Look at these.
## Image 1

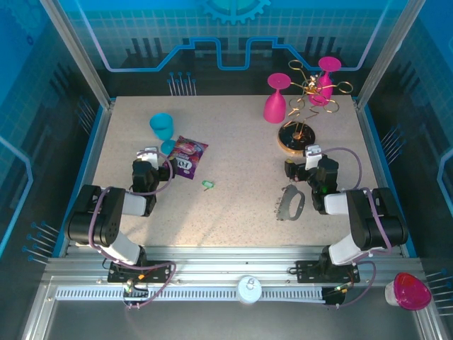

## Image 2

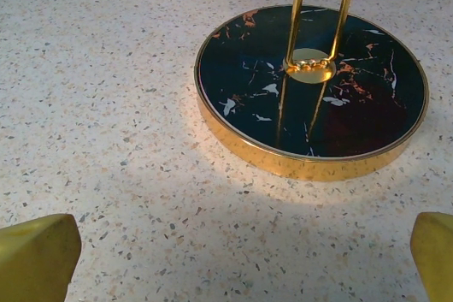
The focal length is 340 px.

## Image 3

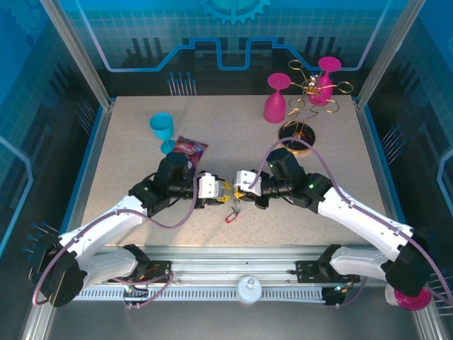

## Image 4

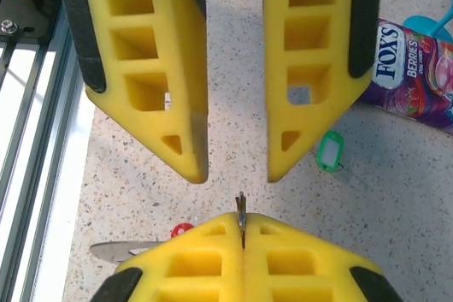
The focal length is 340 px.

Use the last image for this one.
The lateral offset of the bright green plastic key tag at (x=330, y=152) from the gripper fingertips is 3.5 inches to the right.
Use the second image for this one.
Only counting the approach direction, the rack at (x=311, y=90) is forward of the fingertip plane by 5.0 inches.
